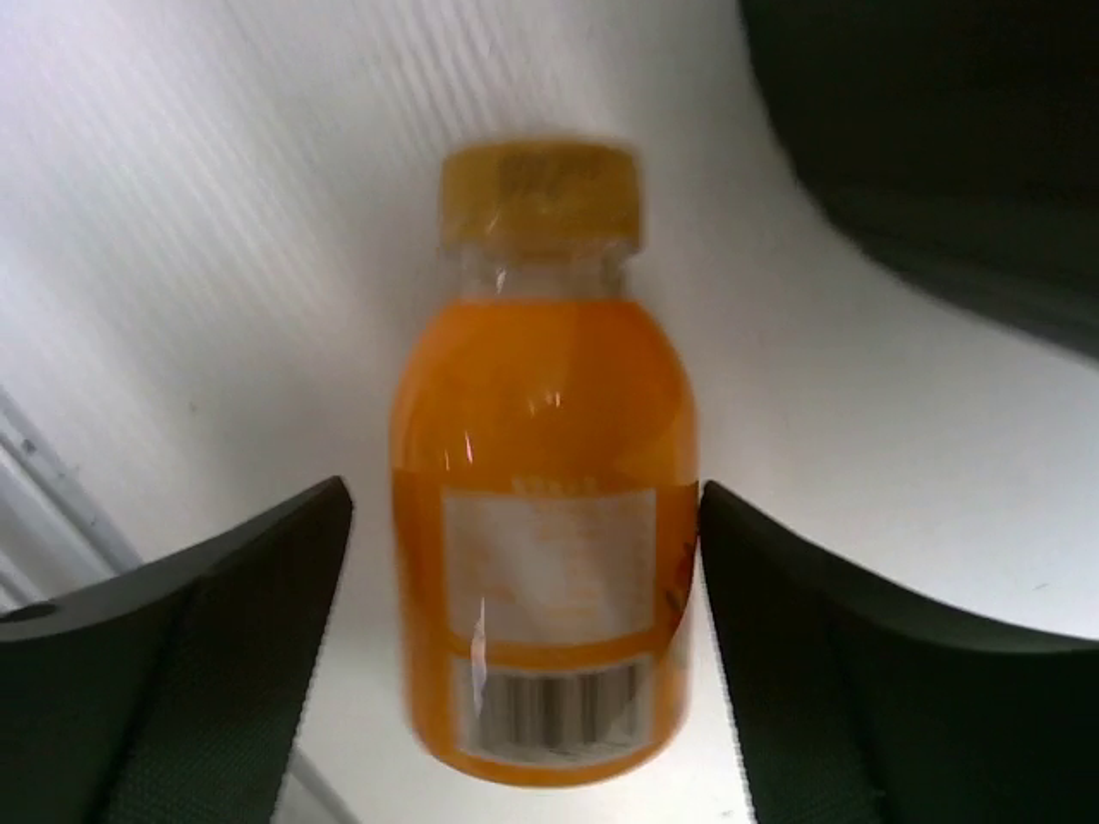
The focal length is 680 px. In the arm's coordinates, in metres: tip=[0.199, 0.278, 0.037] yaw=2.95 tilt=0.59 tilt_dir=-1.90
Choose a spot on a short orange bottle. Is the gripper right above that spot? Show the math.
Short orange bottle: at (543, 454)
Going straight down, the gripper lands at: (521, 497)
Offset right in the image ≈ 0.002 m
Offset up in the image ≈ 0.022 m
Image right, in the arm's axes = (cos(yaw), sin(yaw)) = (cos(2.95), sin(2.95)) = (-0.982, 0.190)
Image up, in the arm's axes = (-sin(yaw), cos(yaw)) = (-0.190, -0.982)
Move = offset right × image right + offset up × image up = 0.002 × (-0.982, 0.190) + 0.022 × (-0.190, -0.982) = (-0.006, -0.021) m
Goal = tip + move = (0.199, 0.278) + (-0.006, -0.021) = (0.193, 0.257) m
Distance to move = √((-0.006)² + (-0.021)²) = 0.022 m
Lined up (within 0.02 m)? 0.022 ≥ 0.02, so no
